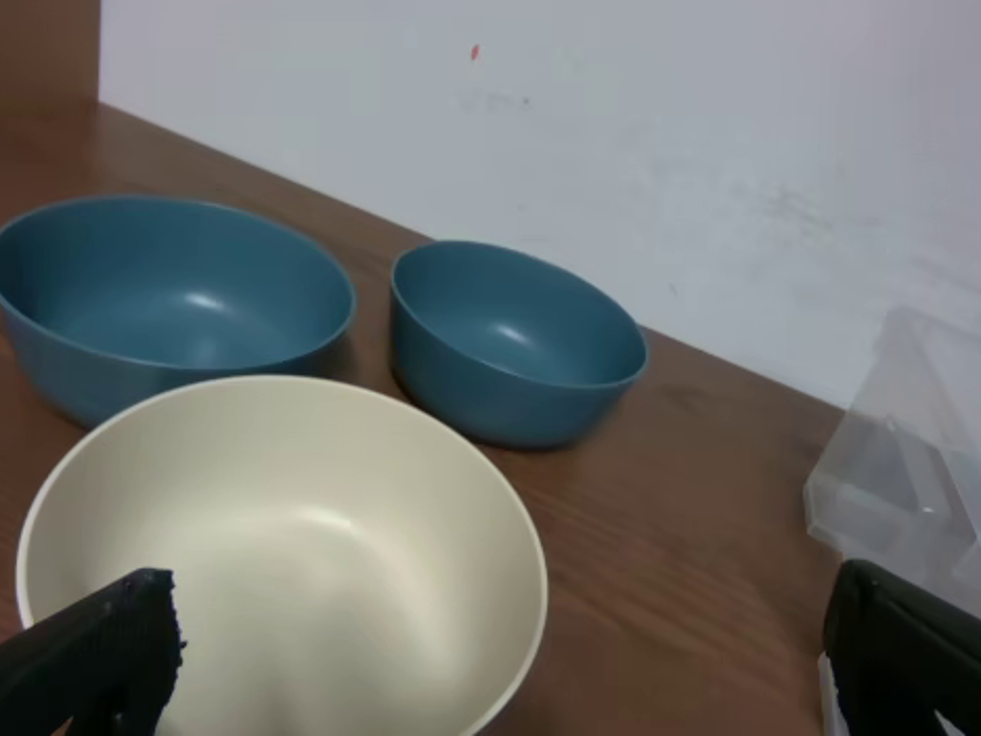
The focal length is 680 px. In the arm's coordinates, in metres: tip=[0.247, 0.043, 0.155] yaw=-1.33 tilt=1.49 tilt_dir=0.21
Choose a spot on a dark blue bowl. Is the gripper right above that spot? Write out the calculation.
Dark blue bowl: pixel (518, 349)
Going straight down, the gripper lands: below the image
Gap right in the image ~ 0.075 m
Gap up in the image ~ 0.361 m
Image right, in the arm's axes = (cos(yaw), sin(yaw)) = (cos(-1.33), sin(-1.33)) = (0.238, -0.971)
Image up, in the arm's axes = (-sin(yaw), cos(yaw)) = (0.971, 0.238)
Move = gap right * image right + gap up * image up = 0.075 * (0.238, -0.971) + 0.361 * (0.971, 0.238) = (0.368, 0.013) m
Target = tip + move = (0.247, 0.043) + (0.368, 0.013) = (0.615, 0.056) m
Distance to move = sqrt(0.368**2 + 0.013**2) = 0.368 m
Lined up (within 0.02 m)? 0.368 >= 0.02, so no
